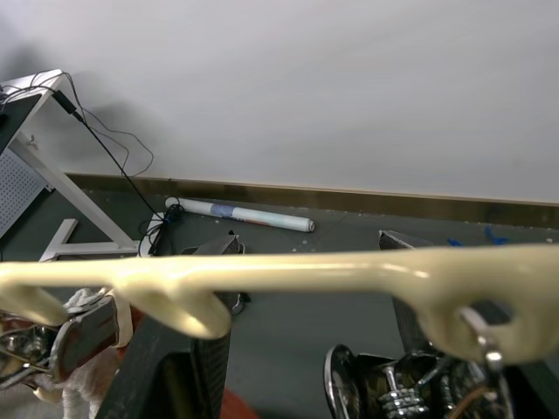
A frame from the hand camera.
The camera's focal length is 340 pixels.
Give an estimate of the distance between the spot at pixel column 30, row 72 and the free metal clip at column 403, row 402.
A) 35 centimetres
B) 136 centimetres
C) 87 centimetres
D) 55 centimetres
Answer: B
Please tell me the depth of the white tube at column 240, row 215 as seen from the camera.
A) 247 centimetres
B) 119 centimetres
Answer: B
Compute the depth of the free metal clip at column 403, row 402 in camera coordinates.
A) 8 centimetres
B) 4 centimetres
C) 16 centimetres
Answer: A
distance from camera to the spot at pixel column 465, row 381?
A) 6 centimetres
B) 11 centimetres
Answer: A
